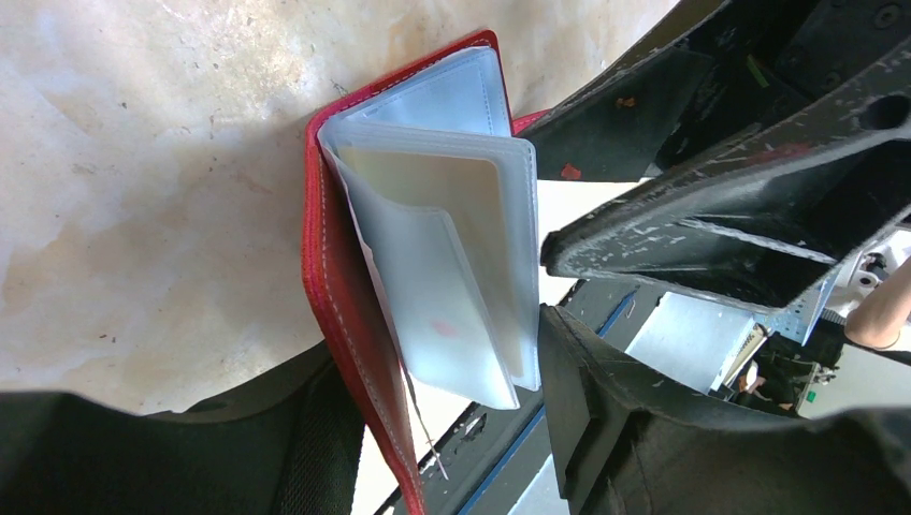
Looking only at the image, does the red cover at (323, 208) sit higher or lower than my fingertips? Higher.
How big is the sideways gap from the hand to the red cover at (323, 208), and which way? Left: 1.2 in.
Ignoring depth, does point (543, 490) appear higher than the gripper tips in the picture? No.
